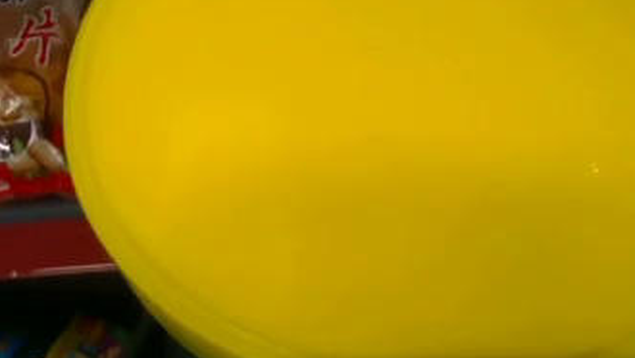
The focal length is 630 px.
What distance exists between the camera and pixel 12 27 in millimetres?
479

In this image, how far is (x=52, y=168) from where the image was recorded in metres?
0.435

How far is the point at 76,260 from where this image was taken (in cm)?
41.8

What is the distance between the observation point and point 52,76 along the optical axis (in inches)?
18.15

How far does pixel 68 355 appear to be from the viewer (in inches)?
31.91

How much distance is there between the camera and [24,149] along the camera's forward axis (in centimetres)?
43.8

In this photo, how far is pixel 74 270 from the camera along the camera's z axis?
418mm

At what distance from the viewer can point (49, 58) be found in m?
0.468

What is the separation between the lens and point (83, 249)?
0.417 m
